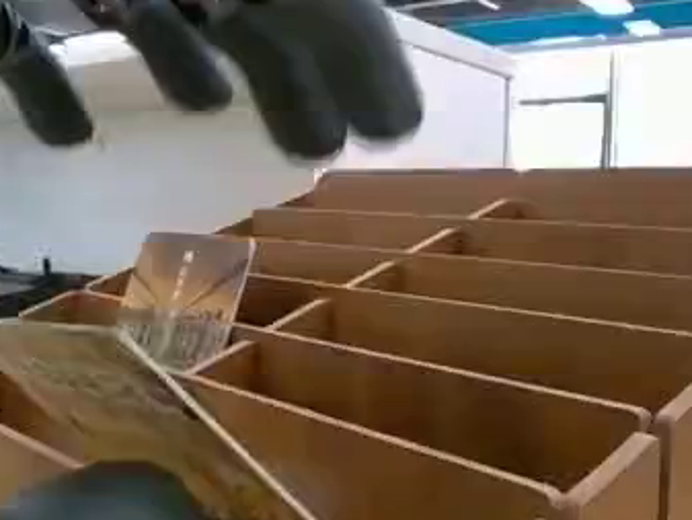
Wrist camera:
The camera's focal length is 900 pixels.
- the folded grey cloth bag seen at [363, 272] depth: Not in frame
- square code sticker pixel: Square code sticker not visible
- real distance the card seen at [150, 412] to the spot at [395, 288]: 141 mm
